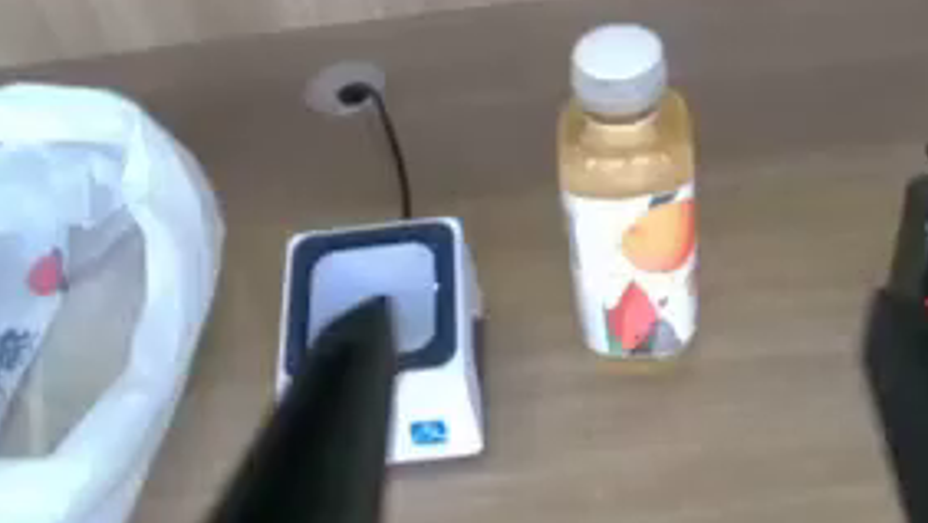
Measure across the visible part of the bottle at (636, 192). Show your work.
Physical span: about 6.0 cm
Endpoints: (559, 195), (691, 190)
Span in pixels = sqrt((691 - 559)^2 + (195 - 190)^2) = 132 px
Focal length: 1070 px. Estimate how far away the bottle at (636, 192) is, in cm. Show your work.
Distance from the camera = focal length * physical span / span in pixels = 1070 * 6.0 / 132 = 48.6 cm
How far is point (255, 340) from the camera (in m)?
0.620
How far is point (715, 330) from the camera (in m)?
0.595
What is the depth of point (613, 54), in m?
0.460
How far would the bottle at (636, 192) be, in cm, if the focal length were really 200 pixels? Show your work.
Distance from the camera = focal length * physical span / span in pixels = 200 * 6.0 / 132 = 9.1 cm
